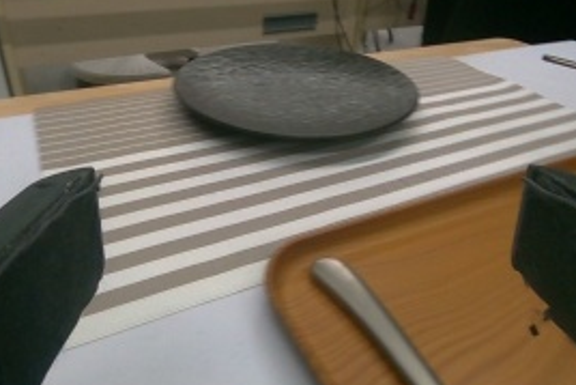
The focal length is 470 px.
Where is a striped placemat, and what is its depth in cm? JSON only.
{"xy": [231, 186], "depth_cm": 29.9}
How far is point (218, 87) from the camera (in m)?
0.405
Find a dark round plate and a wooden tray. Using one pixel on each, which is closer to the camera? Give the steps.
Dark round plate: at (295, 89), depth ≈ 42.8 cm
Wooden tray: at (465, 257), depth ≈ 24.4 cm
Depths: 24.4 < 42.8
Closer: wooden tray
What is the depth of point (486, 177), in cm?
31.8
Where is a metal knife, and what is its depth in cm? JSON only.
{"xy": [381, 330], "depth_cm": 19.4}
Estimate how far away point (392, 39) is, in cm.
184.0
